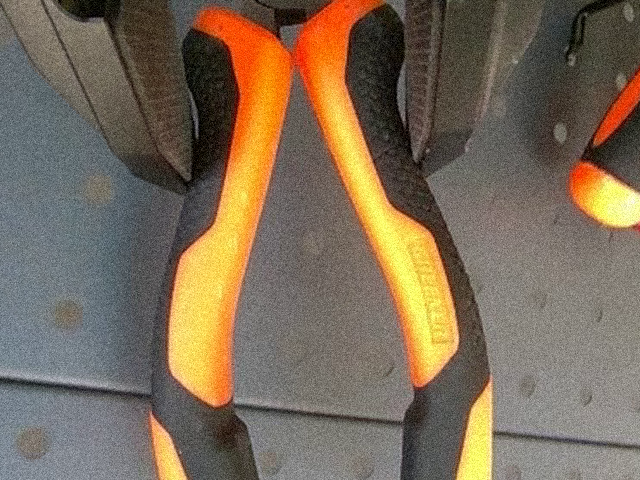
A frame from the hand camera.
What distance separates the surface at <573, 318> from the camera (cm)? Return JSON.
{"answer_cm": 20}

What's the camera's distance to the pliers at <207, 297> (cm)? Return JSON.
{"answer_cm": 10}

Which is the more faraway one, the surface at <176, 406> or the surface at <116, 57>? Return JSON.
{"answer": "surface at <176, 406>"}

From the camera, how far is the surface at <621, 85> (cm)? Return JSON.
{"answer_cm": 21}

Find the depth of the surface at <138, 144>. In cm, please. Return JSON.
{"answer_cm": 10}

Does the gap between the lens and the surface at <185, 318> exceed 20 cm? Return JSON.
{"answer": false}

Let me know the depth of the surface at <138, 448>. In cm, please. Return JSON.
{"answer_cm": 14}

